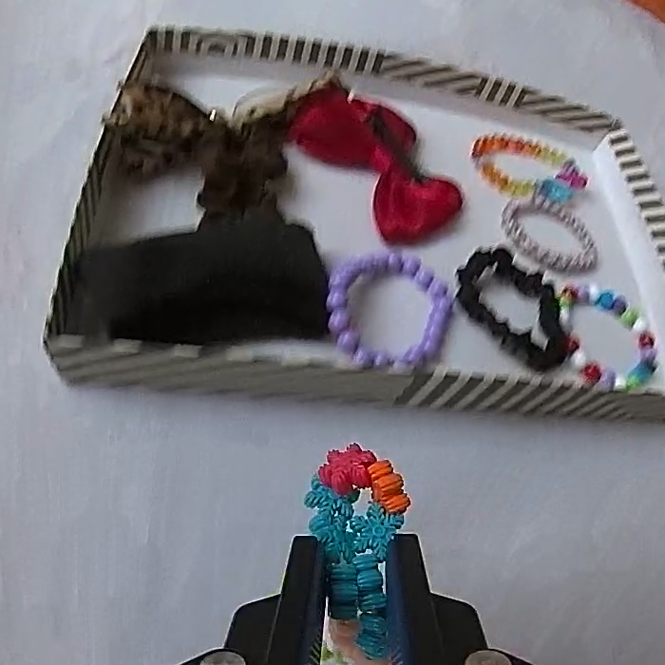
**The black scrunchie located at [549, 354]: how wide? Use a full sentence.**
For the black scrunchie located at [549, 354], the width is 6.9 cm.

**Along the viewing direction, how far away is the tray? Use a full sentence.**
The tray sits 35.3 cm from the camera.

